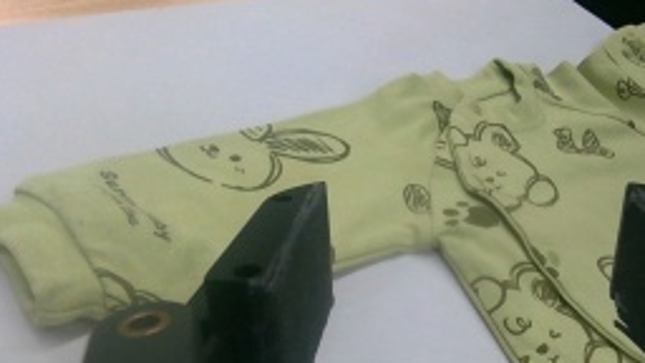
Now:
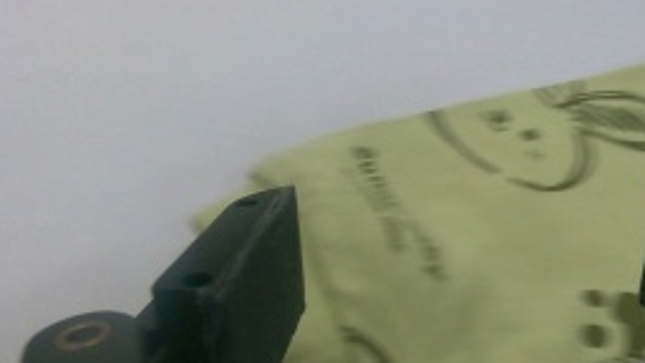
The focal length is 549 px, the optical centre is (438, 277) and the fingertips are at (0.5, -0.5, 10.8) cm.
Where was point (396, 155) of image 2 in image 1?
[134, 175]
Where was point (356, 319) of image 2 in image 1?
[105, 264]
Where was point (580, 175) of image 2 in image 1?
[273, 179]
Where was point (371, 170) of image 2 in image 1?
[115, 185]
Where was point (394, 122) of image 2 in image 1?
[132, 155]
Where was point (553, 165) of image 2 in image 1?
[252, 175]
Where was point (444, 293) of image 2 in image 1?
[170, 247]
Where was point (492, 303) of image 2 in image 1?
[208, 253]
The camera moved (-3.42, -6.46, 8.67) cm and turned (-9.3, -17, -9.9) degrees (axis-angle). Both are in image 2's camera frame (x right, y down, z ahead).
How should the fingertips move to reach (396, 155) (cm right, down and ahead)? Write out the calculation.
Same point in image 1: (134, 175)
Lens distortion: small
With the camera's turn undone = (134, 175) rotated by (9.3, 17, 9.9) degrees = (339, 60)
Parallax in y = 60 - 155 = -95 px
Pixels from centre = 60 - 277 = -217 px
Depth = (focal length × move down - pixels from centre × move ahead) / parallax = (549 × (-6.46) - (-217) × 8.67) / (-95) = (-3546.54 - (-1881.39)) / (-95) = -1665.15 / (-95) = 17.5 cm
Right of the camera = (x - centre x) × depth / focal length = (396 - 438) × 17.5 / 549 = -1.3 cm
Down from the camera = (y - centre y) × depth / focal length = (155 - 277) × 17.5 / 549 = -3.9 cm
From the fingertips = (right, down, depth) - fingertips = (-1.3, -3.9, 17.5) - (0.5, -0.5, 10.8) = (-1.8, -3.4, 6.7) cm
Is that point where the fingertips would close? no
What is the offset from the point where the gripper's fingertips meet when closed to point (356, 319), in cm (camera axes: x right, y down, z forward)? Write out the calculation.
Same point in image 1: (105, 264)
Lens distortion: small
With the camera's turn undone = (105, 264) rotated by (9.3, 17, 9.9) degrees = (307, 142)
Parallax in y = 142 - 319 = -177 px
Pixels from centre = 142 - 277 = -135 px
Depth = (focal length × move down - pixels from centre × move ahead) / parallax = (549 × (-6.46) - (-135) × 8.67) / (-177) = (-3546.54 - (-1170.45)) / (-177) = -2376.09 / (-177) = 13.4 cm
Right of the camera = (x - centre x) × depth / focal length = (356 - 438) × 13.4 / 549 = -2.0 cm
Down from the camera = (y - centre y) × depth / focal length = (319 - 277) × 13.4 / 549 = 1.0 cm
From the fingertips = (right, down, depth) - fingertips = (-2.0, 1.0, 13.4) - (0.5, -0.5, 10.8) = (-2.5, 1.5, 2.6) cm
Is that point where the fingertips would close? no
